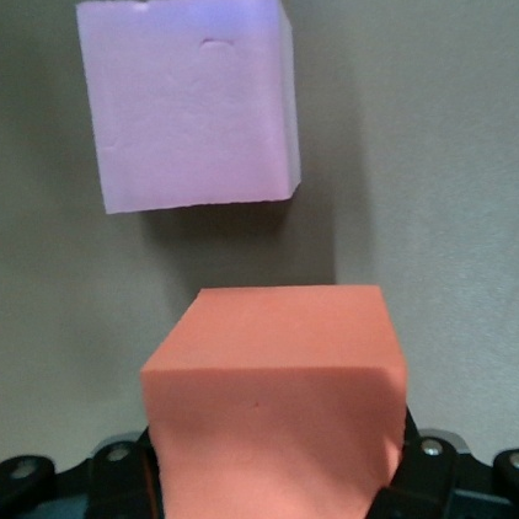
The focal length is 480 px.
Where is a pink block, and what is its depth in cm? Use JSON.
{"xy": [190, 73], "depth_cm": 14.1}
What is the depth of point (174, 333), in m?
0.130
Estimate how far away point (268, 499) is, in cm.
11.1
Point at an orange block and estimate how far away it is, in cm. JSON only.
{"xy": [274, 386], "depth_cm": 10.5}
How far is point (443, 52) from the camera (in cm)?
19.1
